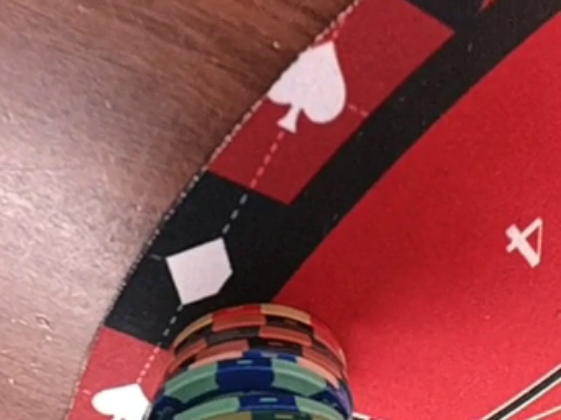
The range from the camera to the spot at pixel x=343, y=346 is 11.8cm.
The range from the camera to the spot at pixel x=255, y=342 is 10.1cm.
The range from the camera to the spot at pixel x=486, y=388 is 13.0cm.
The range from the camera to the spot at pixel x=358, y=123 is 9.7cm.
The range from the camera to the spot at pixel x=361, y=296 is 11.3cm.
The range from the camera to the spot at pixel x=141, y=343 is 11.4cm.
